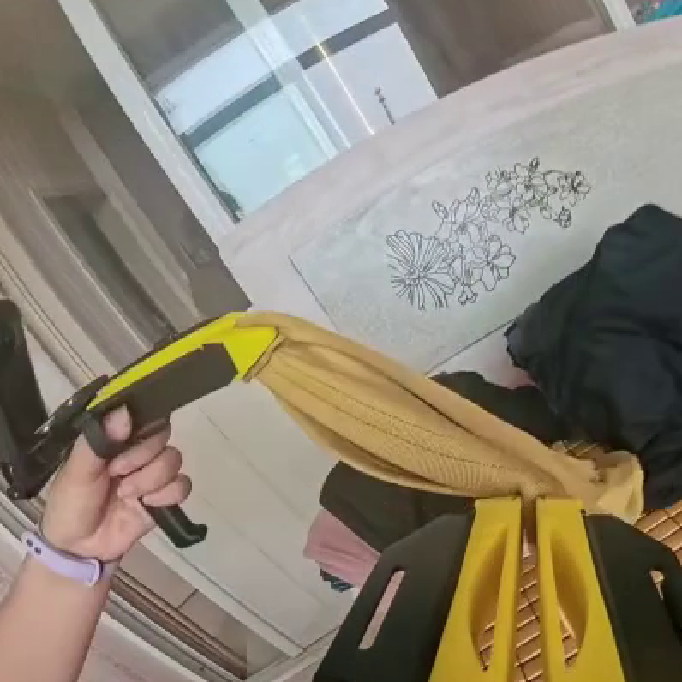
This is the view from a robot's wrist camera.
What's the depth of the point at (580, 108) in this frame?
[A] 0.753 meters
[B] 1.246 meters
[A] 0.753 meters
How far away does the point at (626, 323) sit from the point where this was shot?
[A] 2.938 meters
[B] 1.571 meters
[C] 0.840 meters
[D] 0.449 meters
[D] 0.449 meters
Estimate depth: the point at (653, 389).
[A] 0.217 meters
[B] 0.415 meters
[B] 0.415 meters
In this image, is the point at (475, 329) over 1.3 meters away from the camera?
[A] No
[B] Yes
[A] No
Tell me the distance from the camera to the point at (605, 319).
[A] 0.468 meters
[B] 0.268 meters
[A] 0.468 meters
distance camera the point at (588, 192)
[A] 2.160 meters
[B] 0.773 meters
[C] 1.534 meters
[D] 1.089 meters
[B] 0.773 meters
